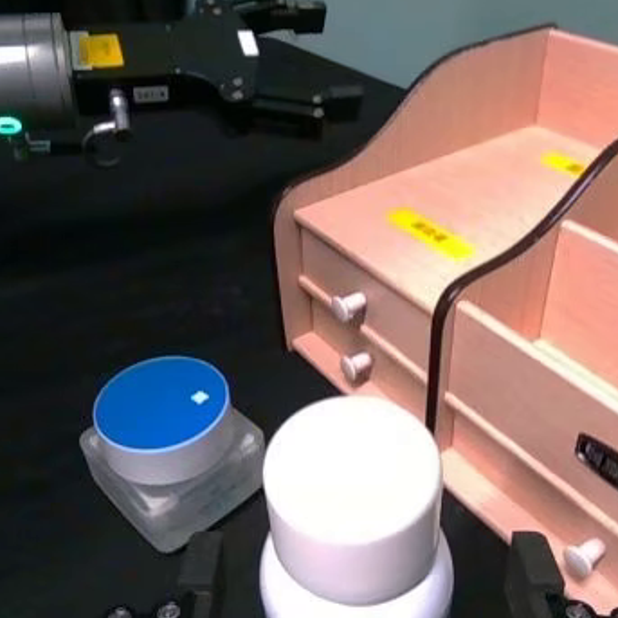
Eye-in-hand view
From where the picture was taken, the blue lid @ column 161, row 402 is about 283 millimetres away.
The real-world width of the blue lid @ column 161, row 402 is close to 53 millimetres.
